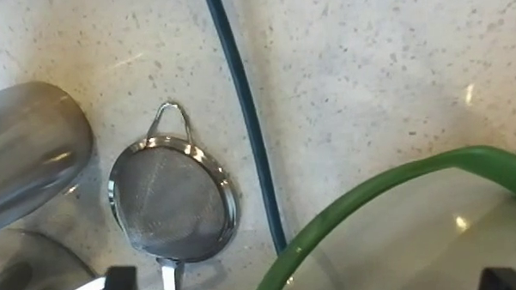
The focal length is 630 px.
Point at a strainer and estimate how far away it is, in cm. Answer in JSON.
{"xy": [171, 190], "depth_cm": 44.8}
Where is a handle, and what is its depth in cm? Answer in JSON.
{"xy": [171, 267], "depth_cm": 49.7}
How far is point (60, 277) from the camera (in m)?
0.53
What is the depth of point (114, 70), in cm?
44.0
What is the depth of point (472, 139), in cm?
36.3
